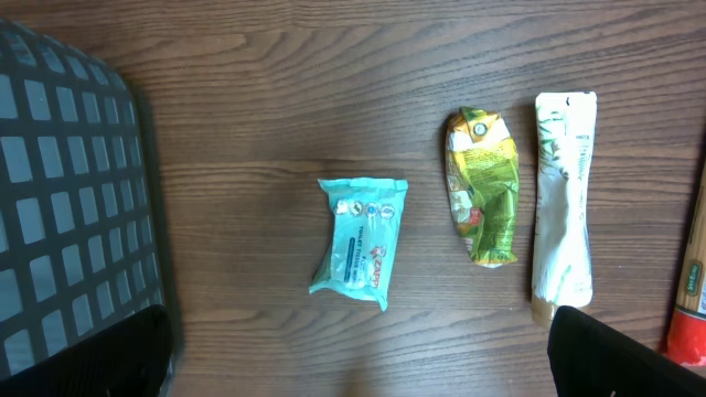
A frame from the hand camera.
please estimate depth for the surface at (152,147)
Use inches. Close to 14.7 inches.
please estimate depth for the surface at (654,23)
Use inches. Close to 12.3 inches.
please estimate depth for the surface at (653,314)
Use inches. Close to 14.0 inches.
